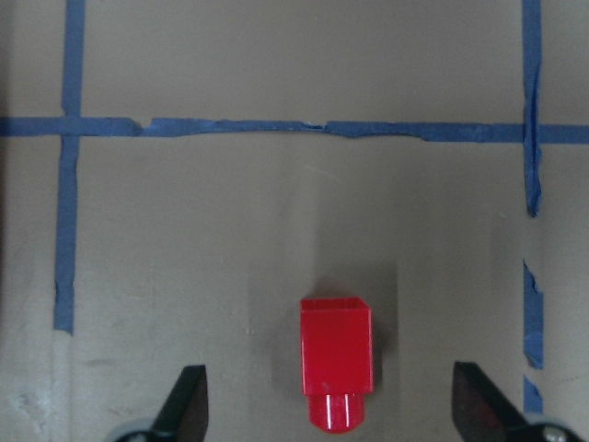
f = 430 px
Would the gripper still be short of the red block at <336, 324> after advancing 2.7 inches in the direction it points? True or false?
False.

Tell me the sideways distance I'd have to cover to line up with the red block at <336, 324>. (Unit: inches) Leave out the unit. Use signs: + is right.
+0.2

